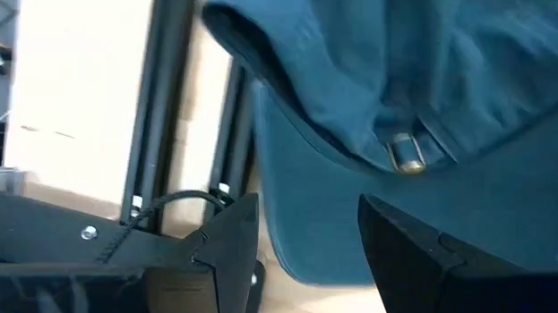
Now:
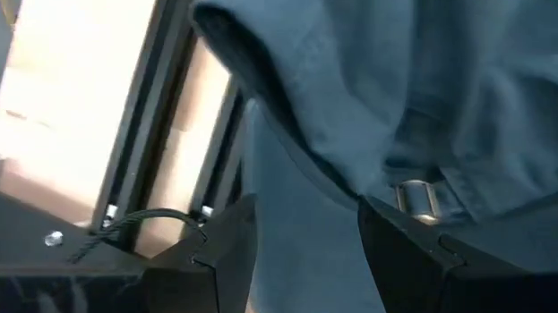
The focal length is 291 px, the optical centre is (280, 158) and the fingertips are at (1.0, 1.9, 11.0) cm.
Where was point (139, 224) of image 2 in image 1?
[163, 209]
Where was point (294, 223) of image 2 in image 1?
[304, 184]
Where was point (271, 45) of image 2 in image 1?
[269, 32]
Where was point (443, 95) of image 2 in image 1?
[416, 58]
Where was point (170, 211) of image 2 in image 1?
[192, 192]
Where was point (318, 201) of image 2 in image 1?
[322, 163]
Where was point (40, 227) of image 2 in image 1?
[74, 225]
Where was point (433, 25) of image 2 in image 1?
out of view
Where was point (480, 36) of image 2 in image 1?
[442, 2]
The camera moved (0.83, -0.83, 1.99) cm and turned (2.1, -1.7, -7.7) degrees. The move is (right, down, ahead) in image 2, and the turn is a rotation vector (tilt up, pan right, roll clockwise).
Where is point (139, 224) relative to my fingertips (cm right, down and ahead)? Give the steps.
In image 1: (163, 209)
Lens distortion: small
Corrected for the turn = (163, 209) rotated by (-2.1, 1.7, 7.7) degrees = (166, 204)
Shift in x = 166 - 139 = 27 px
Pixels from centre = 166 - 280 = -114 px
Depth = (focal length * move right - pixels from centre * move ahead) / shift = (291 * 0.83 - (-114) * 1.99) / 27 = (241.53 - (-226.86)) / 27 = 468.39 / 27 = 17.3 cm
Right of the camera = (x - centre x) * depth / focal length = (139 - 280) * 17.3 / 291 = -8.4 cm
Down from the camera = (y - centre y) * depth / focal length = (224 - 158) * 17.3 / 291 = 3.9 cm
Offset = (right, down, depth) - fingertips = (-8.4, 3.9, 17.3) - (1.0, 1.9, 11.0) = (-9.4, 2.0, 6.3) cm
Would closing now pinch that exact spot? no
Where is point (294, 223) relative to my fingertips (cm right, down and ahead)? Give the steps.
In image 1: (304, 184)
Lens distortion: small
Corrected for the turn = (304, 184) rotated by (-2.1, 1.7, 7.7) degrees = (308, 198)
Shift in y = 198 - 223 = -25 px
Pixels from centre = 198 - 158 = 40 px
Depth = (focal length * move down - pixels from centre * move ahead) / shift = (291 * (-0.83) - 40 * 1.99) / (-25) = (-241.53 - 79.6) / (-25) = -321.13 / (-25) = 12.8 cm
Right of the camera = (x - centre x) * depth / focal length = (294 - 280) * 12.8 / 291 = 0.6 cm
Down from the camera = (y - centre y) * depth / focal length = (223 - 158) * 12.8 / 291 = 2.9 cm
Offset = (right, down, depth) - fingertips = (0.6, 2.9, 12.8) - (1.0, 1.9, 11.0) = (-0.4, 1.0, 1.8) cm
Would closing now pinch that exact spot? no
